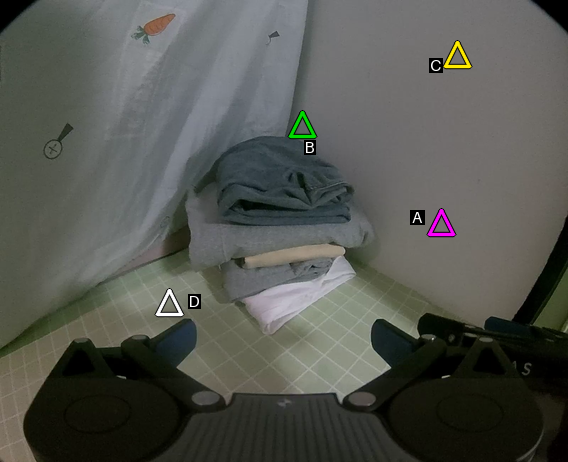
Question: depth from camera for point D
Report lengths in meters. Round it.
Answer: ~0.44 m

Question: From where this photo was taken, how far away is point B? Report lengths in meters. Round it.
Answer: ~0.62 m

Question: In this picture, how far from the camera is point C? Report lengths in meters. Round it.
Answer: ~0.31 m

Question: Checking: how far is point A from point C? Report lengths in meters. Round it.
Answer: ~0.35 m

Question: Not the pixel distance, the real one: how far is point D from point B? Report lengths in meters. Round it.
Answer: ~0.52 m

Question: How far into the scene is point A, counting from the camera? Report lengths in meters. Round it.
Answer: ~0.46 m

